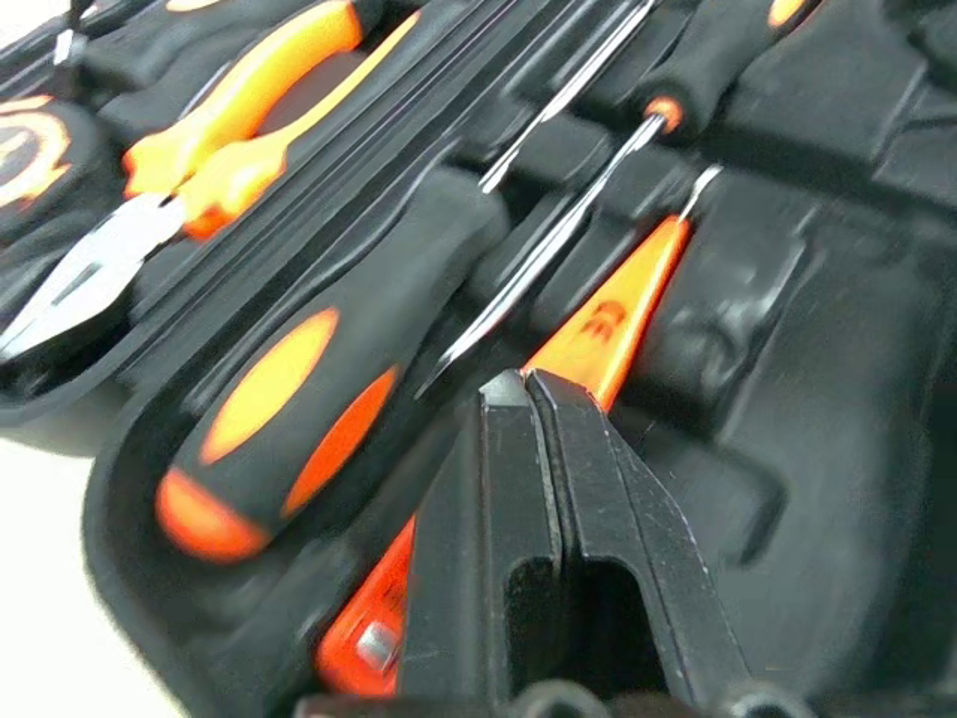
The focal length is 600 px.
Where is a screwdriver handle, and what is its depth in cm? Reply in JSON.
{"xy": [304, 403], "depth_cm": 10.0}
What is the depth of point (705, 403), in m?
0.10
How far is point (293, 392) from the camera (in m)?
0.10
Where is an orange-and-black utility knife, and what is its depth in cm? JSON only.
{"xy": [589, 352], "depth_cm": 10.6}
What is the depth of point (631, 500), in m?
0.07
